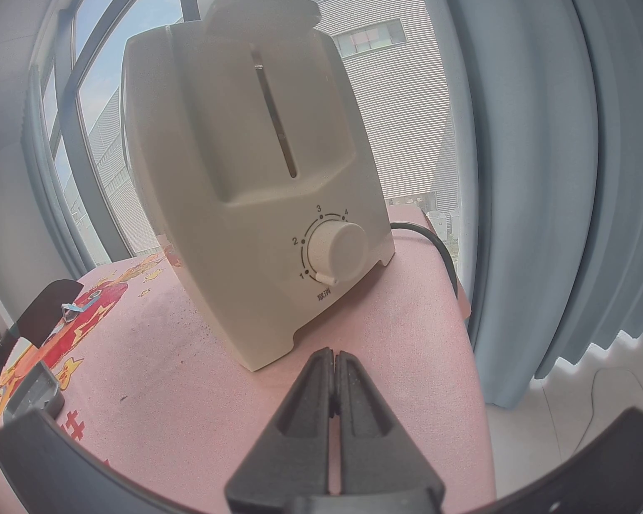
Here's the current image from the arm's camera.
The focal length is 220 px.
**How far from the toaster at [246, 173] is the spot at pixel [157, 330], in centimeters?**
~16.8 centimeters

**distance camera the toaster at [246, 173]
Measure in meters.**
~0.082 meters

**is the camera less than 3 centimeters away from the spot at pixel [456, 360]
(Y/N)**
N

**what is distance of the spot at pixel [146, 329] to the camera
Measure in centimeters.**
~16.5 centimeters

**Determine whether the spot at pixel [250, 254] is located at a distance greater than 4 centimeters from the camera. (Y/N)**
Y

